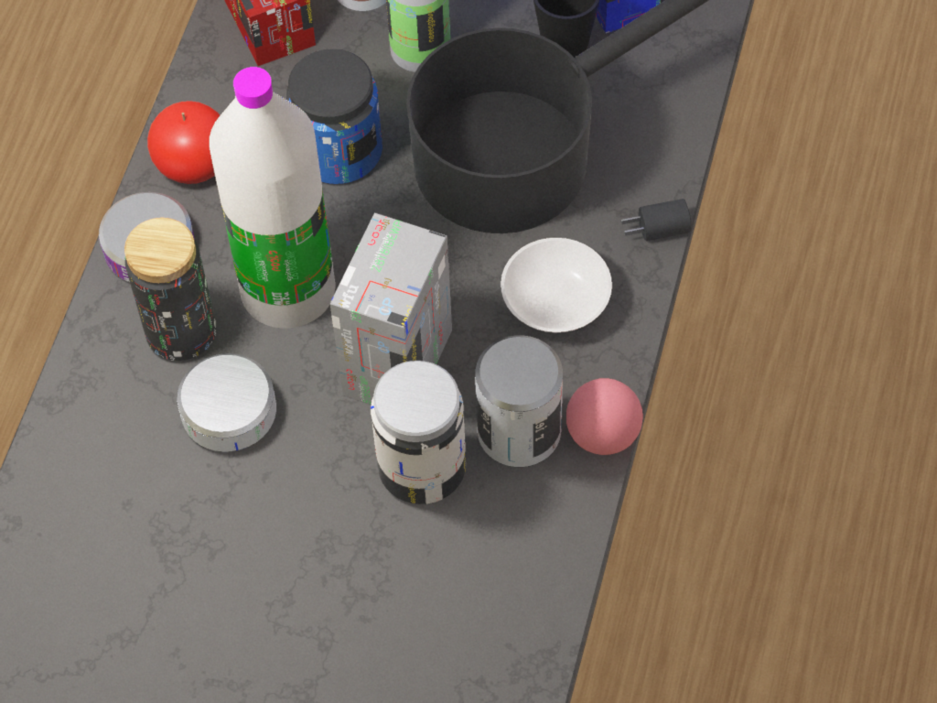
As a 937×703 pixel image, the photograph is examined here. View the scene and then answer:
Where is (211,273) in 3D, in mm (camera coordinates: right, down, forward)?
(-238, -72, 2059)

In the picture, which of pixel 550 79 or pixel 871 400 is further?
pixel 871 400

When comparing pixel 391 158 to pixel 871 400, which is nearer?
pixel 391 158

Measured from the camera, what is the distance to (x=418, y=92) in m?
2.073

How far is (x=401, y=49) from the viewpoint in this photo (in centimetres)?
215.0

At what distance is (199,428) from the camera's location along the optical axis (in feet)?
6.362

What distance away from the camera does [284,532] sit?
1924 millimetres

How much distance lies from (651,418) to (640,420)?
42.76 inches

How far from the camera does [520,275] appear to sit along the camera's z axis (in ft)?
6.681

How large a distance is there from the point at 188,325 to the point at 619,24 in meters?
0.544

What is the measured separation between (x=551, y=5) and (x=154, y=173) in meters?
0.419

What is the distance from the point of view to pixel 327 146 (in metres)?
2.049

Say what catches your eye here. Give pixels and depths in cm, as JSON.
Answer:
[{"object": "can", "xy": [227, 402], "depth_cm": 195.0}, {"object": "charger", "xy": [662, 220], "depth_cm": 204.6}]

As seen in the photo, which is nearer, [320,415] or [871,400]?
[320,415]

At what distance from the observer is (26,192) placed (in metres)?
3.215

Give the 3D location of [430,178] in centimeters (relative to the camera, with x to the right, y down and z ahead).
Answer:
(-3.5, -16.0, 204.6)

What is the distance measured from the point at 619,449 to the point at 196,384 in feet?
1.234

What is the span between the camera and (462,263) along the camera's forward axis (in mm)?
2059
